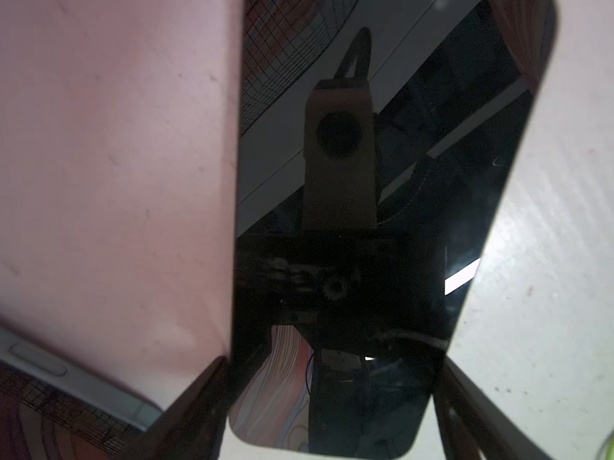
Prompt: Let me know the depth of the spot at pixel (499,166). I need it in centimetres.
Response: ~6.8 centimetres.

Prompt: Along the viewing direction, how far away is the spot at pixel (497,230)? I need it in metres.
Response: ~0.076 metres.

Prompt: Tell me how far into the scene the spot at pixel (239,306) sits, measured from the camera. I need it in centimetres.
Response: ~8.6 centimetres.

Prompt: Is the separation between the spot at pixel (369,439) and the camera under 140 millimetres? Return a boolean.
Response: True

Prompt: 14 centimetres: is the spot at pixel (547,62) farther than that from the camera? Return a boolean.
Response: False

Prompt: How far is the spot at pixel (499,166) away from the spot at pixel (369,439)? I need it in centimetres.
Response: ~10.0 centimetres.

